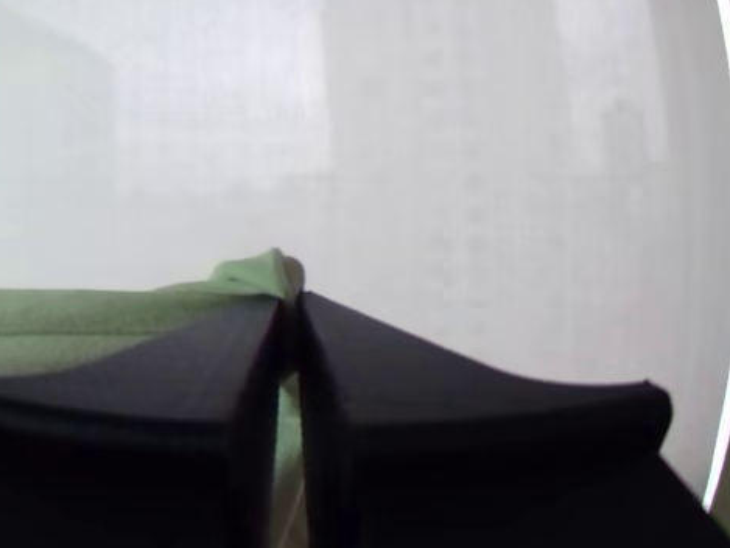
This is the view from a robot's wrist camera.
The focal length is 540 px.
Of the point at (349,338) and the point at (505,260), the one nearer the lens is the point at (349,338).
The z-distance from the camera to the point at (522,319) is 643 millimetres.
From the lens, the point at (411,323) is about 641 millimetres away.
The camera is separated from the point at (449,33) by 589 millimetres.
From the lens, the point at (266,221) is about 623 millimetres away.
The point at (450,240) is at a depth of 627 millimetres.
